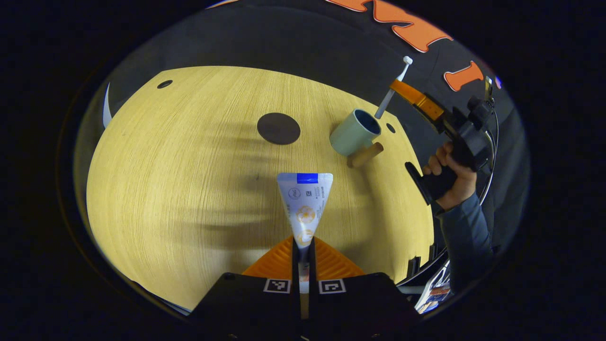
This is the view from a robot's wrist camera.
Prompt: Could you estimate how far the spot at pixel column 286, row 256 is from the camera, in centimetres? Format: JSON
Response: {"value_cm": 9.8}

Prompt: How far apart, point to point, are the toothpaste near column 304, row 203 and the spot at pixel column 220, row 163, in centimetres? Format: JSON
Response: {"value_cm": 17.6}

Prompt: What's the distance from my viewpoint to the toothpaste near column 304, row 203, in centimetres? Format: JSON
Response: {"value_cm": 10.7}

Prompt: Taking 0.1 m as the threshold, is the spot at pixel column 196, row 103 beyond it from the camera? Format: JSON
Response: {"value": true}

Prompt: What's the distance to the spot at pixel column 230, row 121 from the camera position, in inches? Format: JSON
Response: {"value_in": 9.8}

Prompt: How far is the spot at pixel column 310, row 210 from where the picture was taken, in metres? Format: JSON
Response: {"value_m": 0.107}

